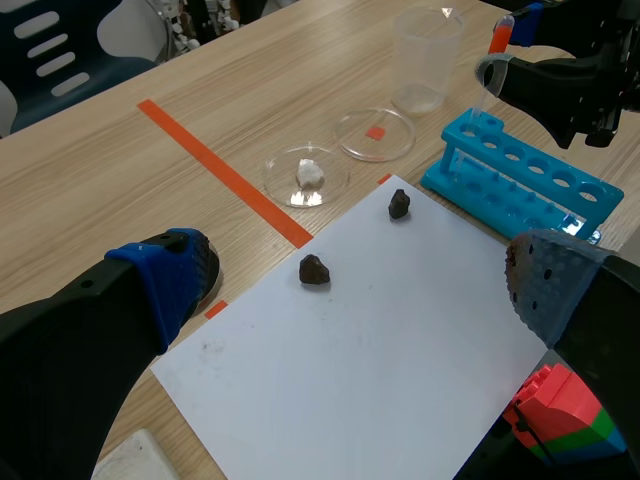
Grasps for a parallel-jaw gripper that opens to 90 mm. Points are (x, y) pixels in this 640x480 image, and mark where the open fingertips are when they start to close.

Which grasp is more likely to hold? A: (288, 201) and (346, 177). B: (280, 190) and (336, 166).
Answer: B

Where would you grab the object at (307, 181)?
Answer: [[288, 178], [332, 174]]

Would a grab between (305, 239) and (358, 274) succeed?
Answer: No

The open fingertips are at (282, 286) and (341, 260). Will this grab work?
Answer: Yes

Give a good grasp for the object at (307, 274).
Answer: [[288, 275], [340, 270]]

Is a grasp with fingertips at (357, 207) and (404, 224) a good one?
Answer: No

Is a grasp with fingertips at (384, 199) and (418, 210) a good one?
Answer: Yes

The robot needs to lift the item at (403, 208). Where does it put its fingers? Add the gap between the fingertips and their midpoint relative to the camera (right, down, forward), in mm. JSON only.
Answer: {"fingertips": [[381, 201], [417, 217]], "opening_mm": 39, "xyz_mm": [75, -37, 389]}

